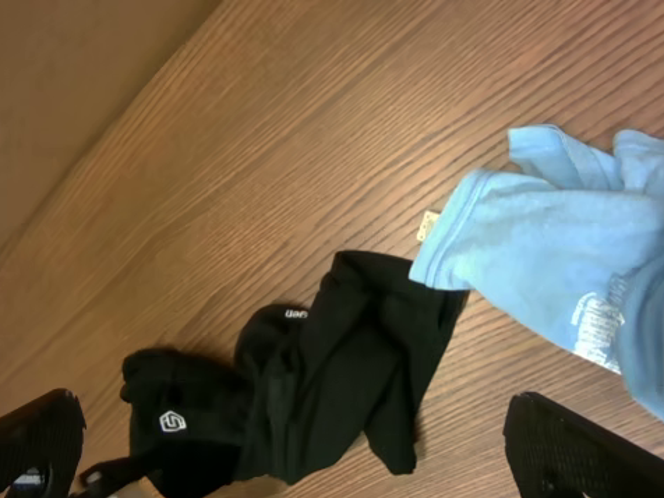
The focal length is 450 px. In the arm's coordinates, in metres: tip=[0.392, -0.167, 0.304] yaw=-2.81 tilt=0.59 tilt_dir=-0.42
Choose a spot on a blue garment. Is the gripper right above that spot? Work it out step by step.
Blue garment: at (593, 242)
Spot straight below the gripper: (455, 282)
Error right in the image ≈ 0.089 m
Error up in the image ≈ 0.033 m
Image right, in the arm's axes = (cos(yaw), sin(yaw)) = (cos(-2.81), sin(-2.81)) = (-0.946, -0.326)
Image up, in the arm's axes = (-sin(yaw), cos(yaw)) = (0.326, -0.946)
Move = error right × image right + error up × image up = 0.089 × (-0.946, -0.326) + 0.033 × (0.326, -0.946) = (-0.073, -0.060) m
New position = tip + move = (0.392, -0.167) + (-0.073, -0.060) = (0.319, -0.227) m
Distance to move = √((-0.073)² + (-0.060)²) = 0.094 m
Lined up (within 0.02 m)? 0.094 ≥ 0.02, so no
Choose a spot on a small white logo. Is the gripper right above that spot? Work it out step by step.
Small white logo: at (172, 419)
Spot straight below the gripper: (455, 282)
Error right in the image ≈ -0.258 m
Error up in the image ≈ -0.147 m
Image right, in the arm's axes = (cos(yaw), sin(yaw)) = (cos(-2.81), sin(-2.81)) = (-0.946, -0.326)
Image up, in the arm's axes = (-sin(yaw), cos(yaw)) = (0.326, -0.946)
Move = error right × image right + error up × image up = -0.258 × (-0.946, -0.326) + (-0.147) × (0.326, -0.946) = (0.196, 0.223) m
New position = tip + move = (0.392, -0.167) + (0.196, 0.223) = (0.588, 0.056) m
Distance to move = √(0.196² + 0.223²) = 0.297 m
Lined up (within 0.02 m)? 0.297 ≥ 0.02, so no
